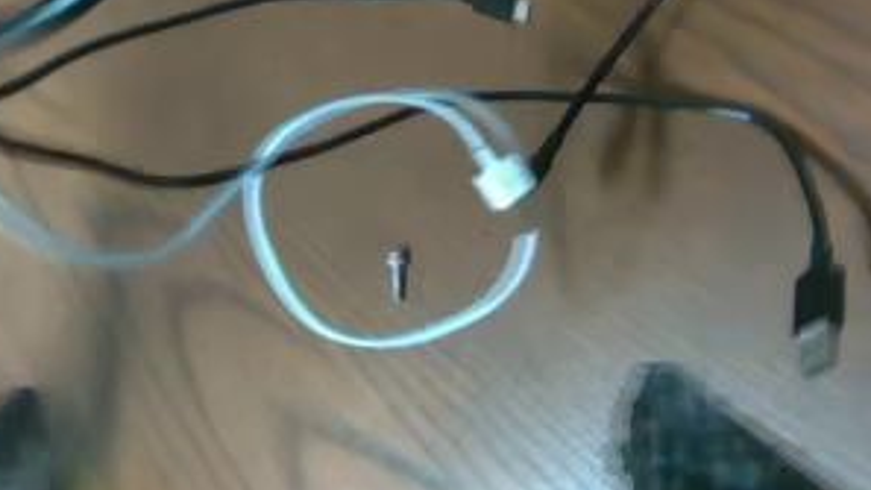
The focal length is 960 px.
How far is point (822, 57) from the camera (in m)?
0.32
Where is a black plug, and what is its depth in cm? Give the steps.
Location: (822, 283)
Endpoints: (818, 262), (818, 374)
Size in the image = 374 − 262 = 112 px
Real size ≈ 3.5 cm
Distance from the camera = focal length × real size ÷ size in the image = 960 × 3.5 ÷ 112 = 30.0 cm
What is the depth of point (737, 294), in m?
0.33
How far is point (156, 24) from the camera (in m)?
0.60
